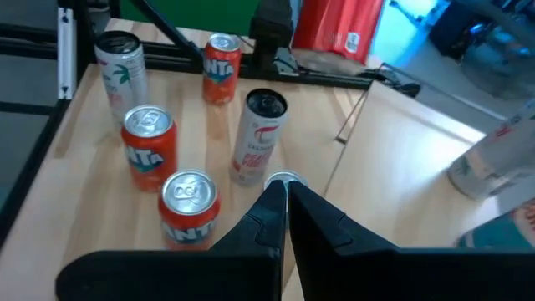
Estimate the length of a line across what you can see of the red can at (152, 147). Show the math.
Actual size ≈ 5.8 cm
Endpoints: (125, 147), (175, 147)
Apparent size = 175 − 125 = 50 px
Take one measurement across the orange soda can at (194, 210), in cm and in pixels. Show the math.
Actual size ≈ 5.9 cm
Endpoints: (159, 210), (219, 210)
Apparent size = 219 − 159 = 60 px
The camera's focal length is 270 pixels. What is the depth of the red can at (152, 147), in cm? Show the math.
Depth = focal length × actual size ÷ apparent size = 270 × 5.8 ÷ 50 = 31.3 cm
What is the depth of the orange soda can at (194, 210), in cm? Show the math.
Depth = focal length × actual size ÷ apparent size = 270 × 5.9 ÷ 60 = 26.6 cm
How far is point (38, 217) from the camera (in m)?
0.340
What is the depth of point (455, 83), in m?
2.757
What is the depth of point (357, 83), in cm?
68.9
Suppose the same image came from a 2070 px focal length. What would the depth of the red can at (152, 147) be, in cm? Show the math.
Depth = focal length × actual size ÷ apparent size = 2070 × 5.8 ÷ 50 = 240.1 cm
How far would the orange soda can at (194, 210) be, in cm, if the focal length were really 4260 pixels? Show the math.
Depth = focal length × actual size ÷ apparent size = 4260 × 5.9 ÷ 60 = 418.9 cm
